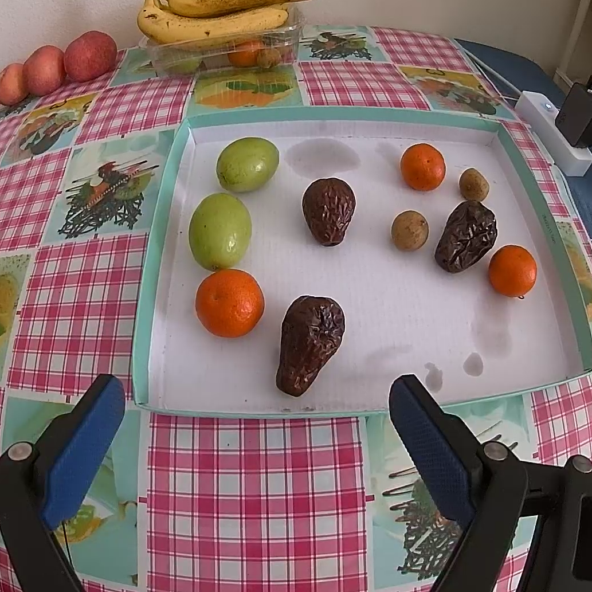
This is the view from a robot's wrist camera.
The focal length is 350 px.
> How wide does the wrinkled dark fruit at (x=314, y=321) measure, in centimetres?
2.9 cm.
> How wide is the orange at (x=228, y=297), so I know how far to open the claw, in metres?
0.037 m.
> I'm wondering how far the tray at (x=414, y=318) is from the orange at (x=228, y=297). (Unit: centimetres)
11.2 cm.
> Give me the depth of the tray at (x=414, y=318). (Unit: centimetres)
19.7 cm.
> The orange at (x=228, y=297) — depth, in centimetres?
18.3 cm.
